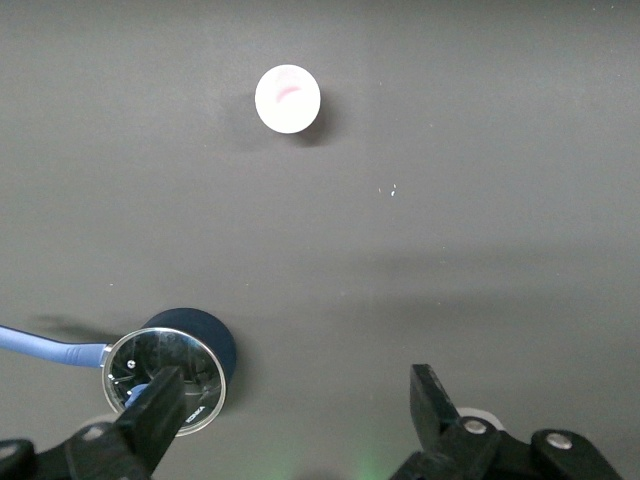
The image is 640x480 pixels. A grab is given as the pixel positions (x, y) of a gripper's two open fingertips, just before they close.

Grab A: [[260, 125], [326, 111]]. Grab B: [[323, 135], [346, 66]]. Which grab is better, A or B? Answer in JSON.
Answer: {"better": "A", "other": "slips"}

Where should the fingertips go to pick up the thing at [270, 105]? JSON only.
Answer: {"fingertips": [[264, 127], [318, 78]]}

